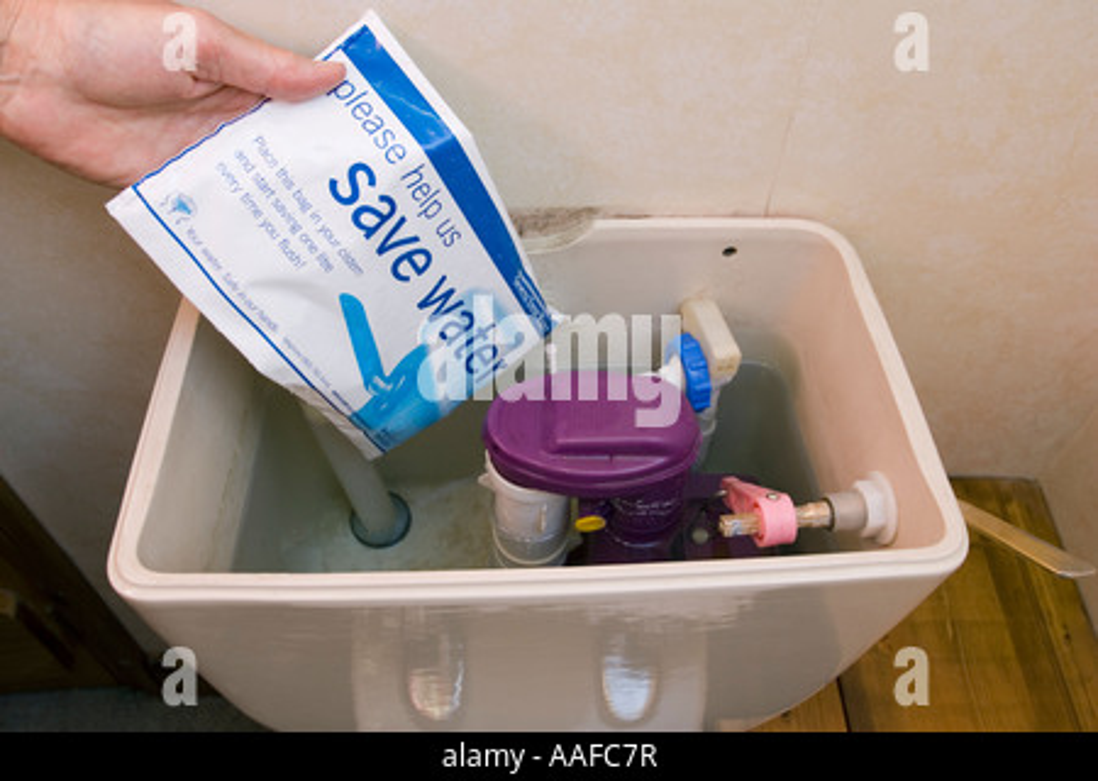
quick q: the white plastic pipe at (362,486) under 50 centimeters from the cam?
No
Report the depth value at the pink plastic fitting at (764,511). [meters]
Roughly 0.60 meters.
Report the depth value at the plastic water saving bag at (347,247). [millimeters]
About 583 millimeters from the camera.
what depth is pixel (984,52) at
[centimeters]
The camera is 61 centimeters from pixel (984,52).
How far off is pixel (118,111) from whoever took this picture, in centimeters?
Estimated at 60 centimeters.
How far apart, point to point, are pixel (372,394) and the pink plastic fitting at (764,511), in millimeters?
Approximately 206 millimeters.
